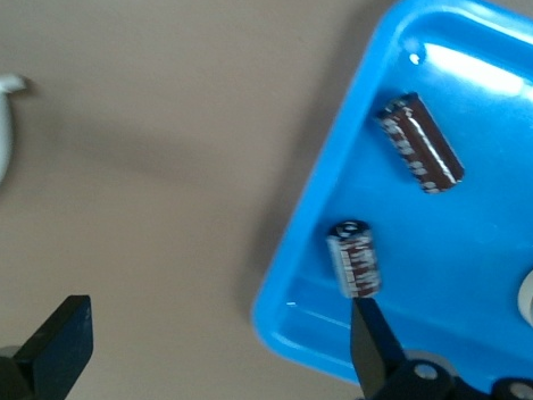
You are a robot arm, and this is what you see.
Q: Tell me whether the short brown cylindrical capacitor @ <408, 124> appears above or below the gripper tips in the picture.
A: In the picture, the short brown cylindrical capacitor @ <408, 124> is above the gripper tips.
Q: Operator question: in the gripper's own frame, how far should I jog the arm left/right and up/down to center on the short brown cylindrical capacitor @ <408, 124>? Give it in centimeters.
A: You'd move 11 cm to the right and 7 cm up.
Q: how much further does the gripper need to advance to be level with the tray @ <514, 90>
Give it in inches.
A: That'd be 5 in.
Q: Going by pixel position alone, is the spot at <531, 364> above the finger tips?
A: No.
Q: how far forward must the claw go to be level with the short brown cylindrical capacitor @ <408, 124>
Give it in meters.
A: Approx. 0.11 m.
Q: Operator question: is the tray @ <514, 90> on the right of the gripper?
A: Yes
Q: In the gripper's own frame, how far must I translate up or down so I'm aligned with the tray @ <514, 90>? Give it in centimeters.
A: The up/down move of the end effector in its own frame that lines it up with the tray @ <514, 90> is 9 cm up.
